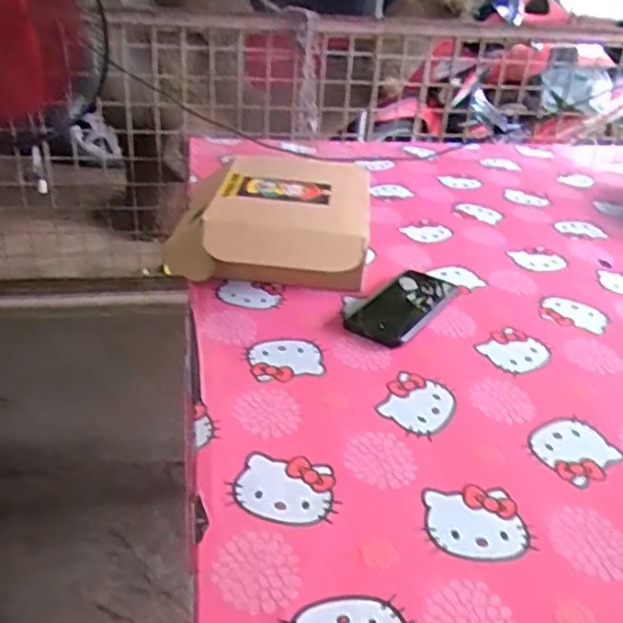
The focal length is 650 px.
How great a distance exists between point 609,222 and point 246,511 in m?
0.84

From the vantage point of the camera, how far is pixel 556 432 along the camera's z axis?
619mm

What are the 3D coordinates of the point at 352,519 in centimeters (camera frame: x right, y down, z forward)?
(3.2, 16.3, 51.1)

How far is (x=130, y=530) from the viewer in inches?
60.47

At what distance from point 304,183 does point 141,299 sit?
0.71 metres

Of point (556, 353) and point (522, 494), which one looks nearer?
point (522, 494)

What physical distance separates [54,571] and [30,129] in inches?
38.40

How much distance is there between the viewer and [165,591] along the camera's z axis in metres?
1.44

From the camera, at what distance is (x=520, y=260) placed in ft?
3.06

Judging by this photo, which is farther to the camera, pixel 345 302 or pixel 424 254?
pixel 424 254

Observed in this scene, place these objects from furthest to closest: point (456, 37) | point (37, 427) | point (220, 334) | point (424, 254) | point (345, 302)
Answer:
point (37, 427), point (456, 37), point (424, 254), point (345, 302), point (220, 334)

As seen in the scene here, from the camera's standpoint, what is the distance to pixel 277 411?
2.020 feet

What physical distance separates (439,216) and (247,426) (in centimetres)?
57.7

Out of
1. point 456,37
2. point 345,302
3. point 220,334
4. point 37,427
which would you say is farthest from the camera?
point 37,427

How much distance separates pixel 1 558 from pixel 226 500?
124.7 cm

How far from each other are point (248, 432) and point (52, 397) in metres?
1.11

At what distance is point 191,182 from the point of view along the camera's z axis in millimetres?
1154

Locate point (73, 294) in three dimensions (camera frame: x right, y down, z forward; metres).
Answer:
(-0.541, -0.039, 1.482)

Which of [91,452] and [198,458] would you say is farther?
[91,452]

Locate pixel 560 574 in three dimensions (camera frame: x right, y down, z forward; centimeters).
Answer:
(18.4, 19.4, 48.1)

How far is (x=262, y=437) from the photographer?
59.2 centimetres

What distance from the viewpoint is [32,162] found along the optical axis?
1.33m

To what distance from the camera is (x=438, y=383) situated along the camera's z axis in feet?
2.19
